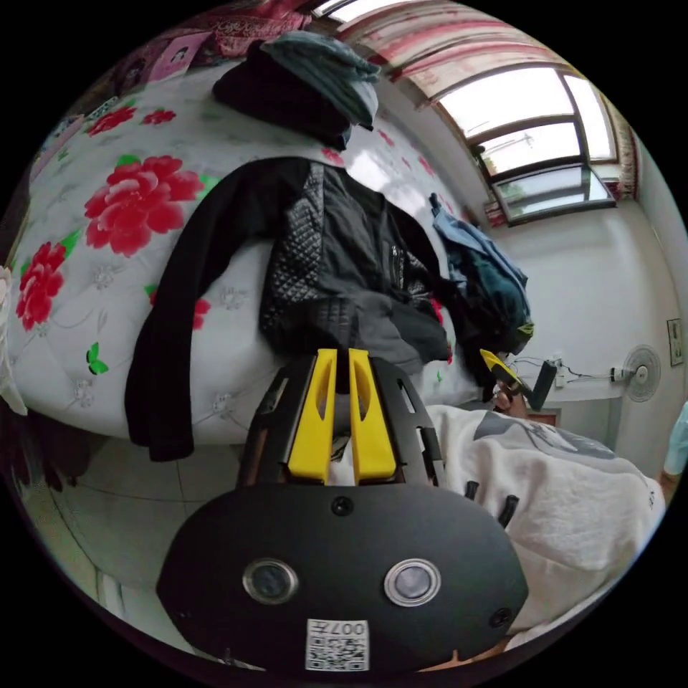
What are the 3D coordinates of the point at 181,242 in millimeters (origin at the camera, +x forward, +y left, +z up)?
(185, 214, 140)

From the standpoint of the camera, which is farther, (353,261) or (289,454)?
(353,261)

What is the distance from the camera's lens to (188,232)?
189 mm

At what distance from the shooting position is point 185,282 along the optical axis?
0.619 ft

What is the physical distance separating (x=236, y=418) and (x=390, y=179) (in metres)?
0.88

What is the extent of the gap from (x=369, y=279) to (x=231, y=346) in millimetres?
303

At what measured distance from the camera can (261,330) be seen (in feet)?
0.95

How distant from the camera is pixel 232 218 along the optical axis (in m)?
0.22

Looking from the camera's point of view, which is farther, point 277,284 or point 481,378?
point 481,378

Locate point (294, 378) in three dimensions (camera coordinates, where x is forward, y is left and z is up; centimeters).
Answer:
(9.5, 2.6, -1.3)

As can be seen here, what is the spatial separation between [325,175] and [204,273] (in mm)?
357

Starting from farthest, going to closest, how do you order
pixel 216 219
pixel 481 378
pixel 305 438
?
1. pixel 481 378
2. pixel 216 219
3. pixel 305 438

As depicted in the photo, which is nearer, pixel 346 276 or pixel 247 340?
pixel 247 340

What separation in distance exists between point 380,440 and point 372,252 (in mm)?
432

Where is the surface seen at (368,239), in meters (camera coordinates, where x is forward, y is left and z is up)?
(0.418, -0.049, 0.253)

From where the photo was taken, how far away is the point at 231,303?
0.26 m

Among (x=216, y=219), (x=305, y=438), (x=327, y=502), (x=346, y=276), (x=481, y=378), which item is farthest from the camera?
(x=481, y=378)

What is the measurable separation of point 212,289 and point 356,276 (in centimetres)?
27.4

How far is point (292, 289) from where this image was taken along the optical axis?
11.91 inches

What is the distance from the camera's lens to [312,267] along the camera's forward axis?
0.32 metres

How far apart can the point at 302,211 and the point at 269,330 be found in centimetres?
22.6

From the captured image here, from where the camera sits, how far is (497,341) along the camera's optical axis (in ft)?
2.60

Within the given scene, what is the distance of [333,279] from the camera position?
0.37 m
